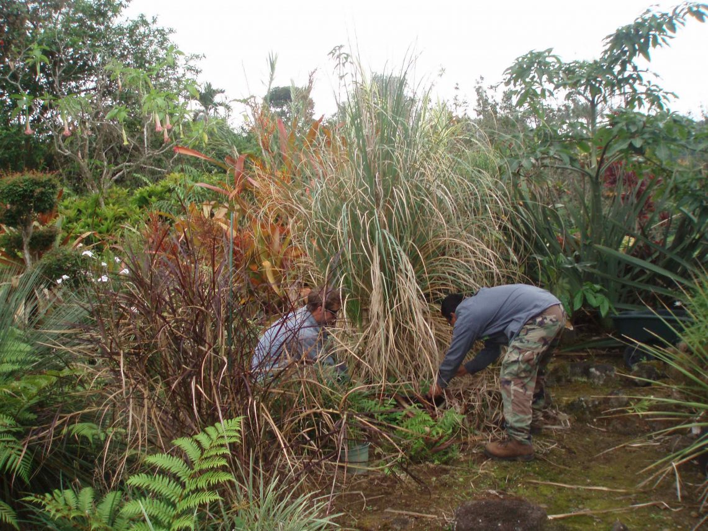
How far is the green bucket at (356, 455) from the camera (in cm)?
386.7
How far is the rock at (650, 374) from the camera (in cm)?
508.6
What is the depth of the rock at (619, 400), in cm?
486.7
